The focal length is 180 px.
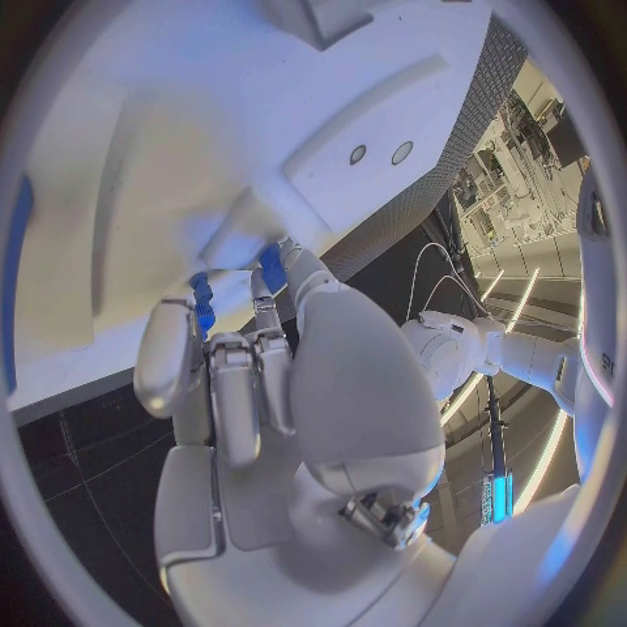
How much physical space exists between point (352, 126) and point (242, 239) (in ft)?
0.270

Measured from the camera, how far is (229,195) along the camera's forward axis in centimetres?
7.6

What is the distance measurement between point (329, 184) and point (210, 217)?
0.074 m

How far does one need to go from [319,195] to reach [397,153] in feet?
0.231

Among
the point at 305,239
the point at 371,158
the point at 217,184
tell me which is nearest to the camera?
the point at 217,184

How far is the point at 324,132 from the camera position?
0.071 meters

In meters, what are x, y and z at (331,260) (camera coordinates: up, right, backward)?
(0.074, 0.042, -0.302)

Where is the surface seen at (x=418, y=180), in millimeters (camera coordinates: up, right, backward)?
(152, 159, -195)

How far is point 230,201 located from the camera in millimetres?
80

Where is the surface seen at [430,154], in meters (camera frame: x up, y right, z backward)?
(0.132, 0.128, -0.127)

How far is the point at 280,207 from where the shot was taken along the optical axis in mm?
104

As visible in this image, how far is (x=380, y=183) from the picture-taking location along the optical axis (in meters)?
0.135

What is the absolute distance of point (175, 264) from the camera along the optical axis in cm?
8.9

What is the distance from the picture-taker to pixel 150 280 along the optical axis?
0.269 ft

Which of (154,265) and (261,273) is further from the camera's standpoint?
(261,273)

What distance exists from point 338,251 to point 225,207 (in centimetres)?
22.2

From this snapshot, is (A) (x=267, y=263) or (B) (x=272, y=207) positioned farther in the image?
(A) (x=267, y=263)

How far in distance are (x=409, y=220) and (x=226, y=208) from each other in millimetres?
434

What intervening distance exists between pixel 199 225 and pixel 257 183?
0.119 feet

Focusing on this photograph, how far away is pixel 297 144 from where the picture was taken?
0.073 meters

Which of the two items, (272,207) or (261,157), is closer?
(261,157)

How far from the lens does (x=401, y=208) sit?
0.855ft

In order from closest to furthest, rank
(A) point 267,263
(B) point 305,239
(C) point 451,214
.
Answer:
(A) point 267,263, (B) point 305,239, (C) point 451,214
